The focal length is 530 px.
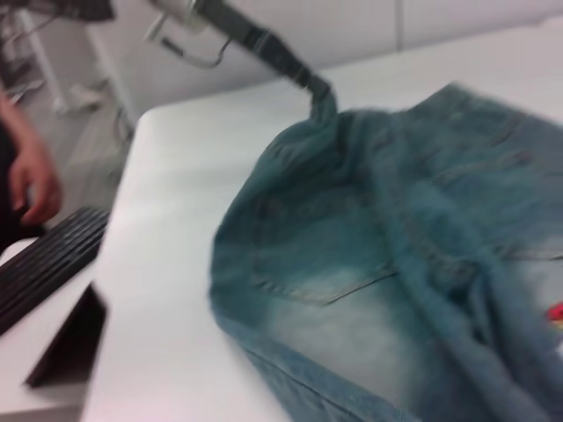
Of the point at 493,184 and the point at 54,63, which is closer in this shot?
the point at 493,184

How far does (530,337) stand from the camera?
0.962 ft

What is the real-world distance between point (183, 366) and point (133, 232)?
0.618ft

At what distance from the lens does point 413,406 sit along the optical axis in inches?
11.44

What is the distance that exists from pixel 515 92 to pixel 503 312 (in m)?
0.363

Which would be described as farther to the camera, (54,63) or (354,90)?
(54,63)

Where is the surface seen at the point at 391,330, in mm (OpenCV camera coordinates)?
(67, 75, 340)

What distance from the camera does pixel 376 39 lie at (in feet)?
2.481

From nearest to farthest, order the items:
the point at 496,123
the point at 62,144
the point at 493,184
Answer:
the point at 493,184 → the point at 496,123 → the point at 62,144

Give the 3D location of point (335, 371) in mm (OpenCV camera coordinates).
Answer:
(29, 96, 321)

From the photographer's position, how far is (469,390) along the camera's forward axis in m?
0.291

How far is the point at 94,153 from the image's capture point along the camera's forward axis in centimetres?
241.3

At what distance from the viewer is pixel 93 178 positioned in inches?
86.34

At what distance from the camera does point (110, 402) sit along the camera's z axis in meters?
0.345

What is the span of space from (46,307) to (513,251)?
2.061ft

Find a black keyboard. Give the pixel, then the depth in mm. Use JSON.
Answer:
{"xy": [44, 264], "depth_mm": 800}

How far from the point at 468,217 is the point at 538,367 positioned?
161mm

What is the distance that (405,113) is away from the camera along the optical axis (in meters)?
0.570
